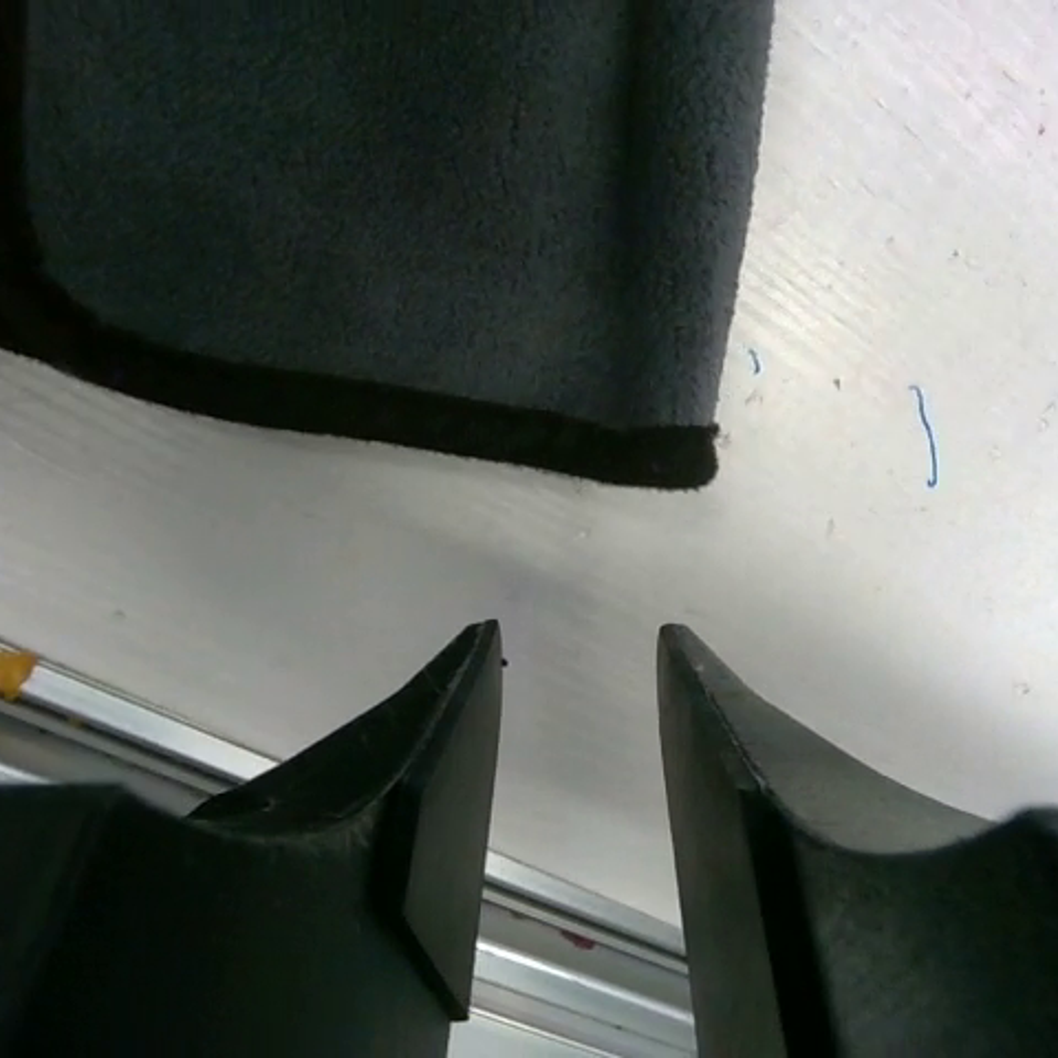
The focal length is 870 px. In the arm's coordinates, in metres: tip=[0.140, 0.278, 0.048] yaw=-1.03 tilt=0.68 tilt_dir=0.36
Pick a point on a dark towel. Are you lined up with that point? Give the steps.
Dark towel: at (444, 225)
Where the gripper would land, going straight down: (552, 584)
Offset right in the image ≈ -0.021 m
Offset up in the image ≈ 0.072 m
Image right, in the arm's axes = (cos(yaw), sin(yaw)) = (cos(-1.03), sin(-1.03)) = (0.515, -0.857)
Image up, in the arm's axes = (-sin(yaw), cos(yaw)) = (0.857, 0.515)
Move = offset right × image right + offset up × image up = -0.021 × (0.515, -0.857) + 0.072 × (0.857, 0.515) = (0.051, 0.055) m
New position = tip + move = (0.140, 0.278) + (0.051, 0.055) = (0.191, 0.333) m
Length of the move = √(0.051² + 0.055²) = 0.075 m
Lined up (within 0.02 m)? 0.075 ≥ 0.02, so no
